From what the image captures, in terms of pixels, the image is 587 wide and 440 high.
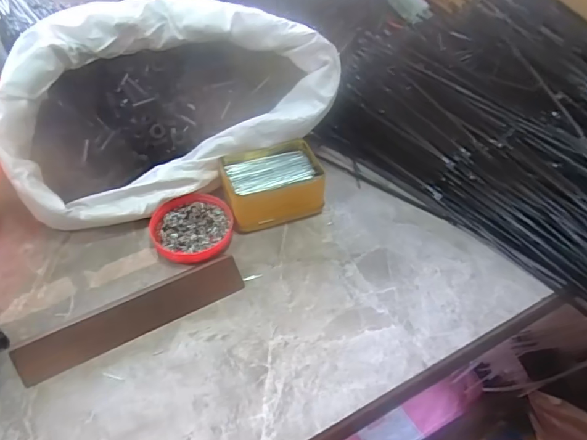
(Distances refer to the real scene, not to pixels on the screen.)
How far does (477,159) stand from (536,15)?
0.277 m

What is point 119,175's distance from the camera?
53.8cm

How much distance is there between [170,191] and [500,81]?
44.7cm

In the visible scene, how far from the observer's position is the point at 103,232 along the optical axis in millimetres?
517

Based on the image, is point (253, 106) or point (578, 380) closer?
point (253, 106)

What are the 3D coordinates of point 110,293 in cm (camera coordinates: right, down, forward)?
(-19.1, 7.7, 45.5)

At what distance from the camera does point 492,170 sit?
53.3cm

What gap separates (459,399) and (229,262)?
916mm

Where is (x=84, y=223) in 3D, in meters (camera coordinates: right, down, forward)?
(-0.229, 0.004, 0.476)

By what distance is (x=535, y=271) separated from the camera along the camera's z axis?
490 millimetres

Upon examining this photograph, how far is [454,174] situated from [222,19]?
32.8 cm

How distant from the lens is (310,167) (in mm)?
542

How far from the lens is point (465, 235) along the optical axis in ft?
1.719

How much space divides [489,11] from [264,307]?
52.5 centimetres

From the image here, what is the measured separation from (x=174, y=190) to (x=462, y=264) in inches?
12.91

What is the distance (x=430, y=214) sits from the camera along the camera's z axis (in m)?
0.544

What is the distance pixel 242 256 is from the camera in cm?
49.3

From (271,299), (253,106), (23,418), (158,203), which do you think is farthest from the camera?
(253,106)

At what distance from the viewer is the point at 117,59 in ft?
1.871

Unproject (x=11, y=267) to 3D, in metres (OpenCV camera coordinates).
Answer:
(-0.314, 0.053, 0.481)

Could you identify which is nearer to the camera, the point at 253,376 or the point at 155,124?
the point at 253,376

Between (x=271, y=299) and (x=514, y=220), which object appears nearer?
(x=271, y=299)

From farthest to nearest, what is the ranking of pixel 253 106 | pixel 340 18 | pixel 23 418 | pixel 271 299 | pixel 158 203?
pixel 340 18 > pixel 253 106 > pixel 158 203 > pixel 271 299 > pixel 23 418
